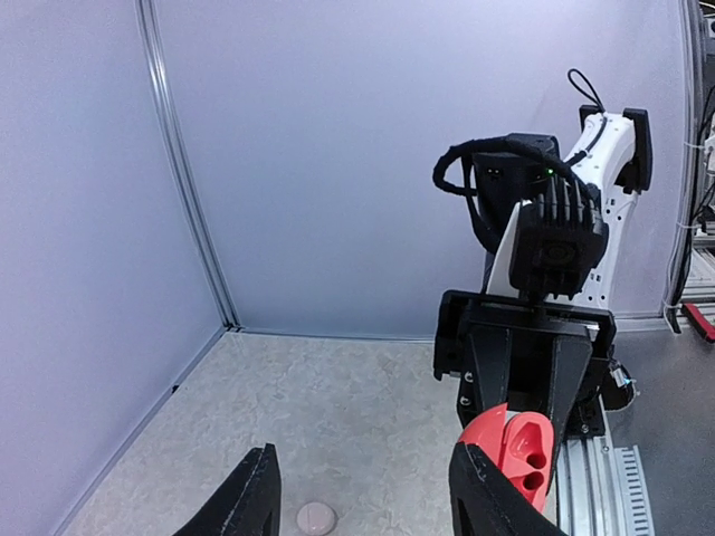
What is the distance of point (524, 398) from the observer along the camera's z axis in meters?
0.21

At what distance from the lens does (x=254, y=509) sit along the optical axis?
0.238ft

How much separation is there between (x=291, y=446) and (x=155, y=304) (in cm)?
41.4

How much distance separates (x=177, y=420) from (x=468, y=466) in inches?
28.34

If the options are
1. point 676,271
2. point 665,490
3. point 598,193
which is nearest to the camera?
point 598,193

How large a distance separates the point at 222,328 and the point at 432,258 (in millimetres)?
550

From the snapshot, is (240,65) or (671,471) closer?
(671,471)

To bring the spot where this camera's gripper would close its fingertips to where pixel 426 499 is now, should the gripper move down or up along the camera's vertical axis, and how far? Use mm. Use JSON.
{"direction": "down", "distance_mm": 254}

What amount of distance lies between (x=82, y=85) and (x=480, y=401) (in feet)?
2.54

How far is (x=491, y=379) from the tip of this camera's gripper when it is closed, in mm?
96

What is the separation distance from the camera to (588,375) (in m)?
0.19

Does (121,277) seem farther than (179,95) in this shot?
No

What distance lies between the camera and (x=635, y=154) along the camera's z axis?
0.39 meters

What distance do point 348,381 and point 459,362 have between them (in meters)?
0.51

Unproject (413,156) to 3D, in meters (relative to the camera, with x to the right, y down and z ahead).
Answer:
(0.097, -0.197, 0.674)

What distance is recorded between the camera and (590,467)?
0.43 meters

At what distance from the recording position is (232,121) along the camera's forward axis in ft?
2.39

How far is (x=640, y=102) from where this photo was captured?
509mm

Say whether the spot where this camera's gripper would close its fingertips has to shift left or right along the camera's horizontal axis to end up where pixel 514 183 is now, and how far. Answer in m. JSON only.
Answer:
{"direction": "right", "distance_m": 0.095}

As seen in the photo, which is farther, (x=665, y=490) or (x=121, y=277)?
(x=121, y=277)

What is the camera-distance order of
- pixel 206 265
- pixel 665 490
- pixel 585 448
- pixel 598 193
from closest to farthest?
pixel 598 193, pixel 665 490, pixel 585 448, pixel 206 265

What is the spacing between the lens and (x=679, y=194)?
55.1cm

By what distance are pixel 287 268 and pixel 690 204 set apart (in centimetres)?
83.3

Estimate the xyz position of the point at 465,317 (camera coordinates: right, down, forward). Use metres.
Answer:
(0.054, 0.025, 0.196)

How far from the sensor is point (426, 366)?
2.276 ft

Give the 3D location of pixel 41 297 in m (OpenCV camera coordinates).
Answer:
(-0.508, 0.047, 0.490)

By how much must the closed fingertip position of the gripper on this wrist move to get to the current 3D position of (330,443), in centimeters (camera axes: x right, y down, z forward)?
(-4.6, 22.1, 47.6)
